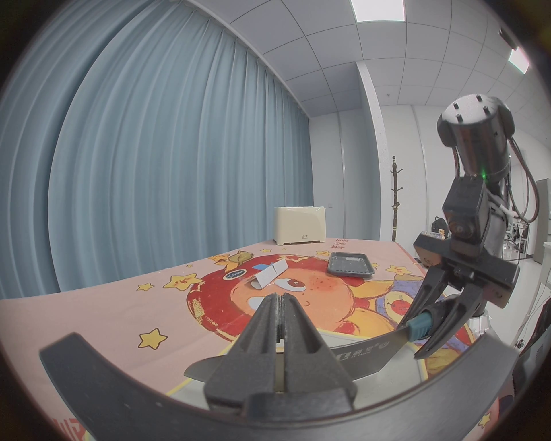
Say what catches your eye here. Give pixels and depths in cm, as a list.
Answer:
- toaster [299,224]: 62.1 cm
- dark rectangular tray [350,265]: 35.3 cm

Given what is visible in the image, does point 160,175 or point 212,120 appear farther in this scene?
point 212,120

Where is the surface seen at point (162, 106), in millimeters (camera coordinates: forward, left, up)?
(635, 685, 696)

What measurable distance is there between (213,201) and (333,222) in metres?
2.254

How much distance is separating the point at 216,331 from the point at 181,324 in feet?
0.172

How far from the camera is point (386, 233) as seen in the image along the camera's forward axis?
141.8 cm

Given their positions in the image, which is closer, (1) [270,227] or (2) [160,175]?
(2) [160,175]

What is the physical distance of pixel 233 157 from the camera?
114.2cm

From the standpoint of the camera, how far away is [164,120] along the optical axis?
2.175 feet

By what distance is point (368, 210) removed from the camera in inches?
90.61

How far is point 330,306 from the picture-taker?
201 mm

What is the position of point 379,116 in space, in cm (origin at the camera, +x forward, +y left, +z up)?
(128.2, -120.7, 118.7)

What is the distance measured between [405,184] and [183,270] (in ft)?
9.429

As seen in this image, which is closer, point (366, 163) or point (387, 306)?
point (387, 306)

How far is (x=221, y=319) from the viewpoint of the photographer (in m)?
0.176

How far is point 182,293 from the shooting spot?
226 mm

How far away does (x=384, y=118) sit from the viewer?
75.08 inches

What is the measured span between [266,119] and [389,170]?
148.2 cm
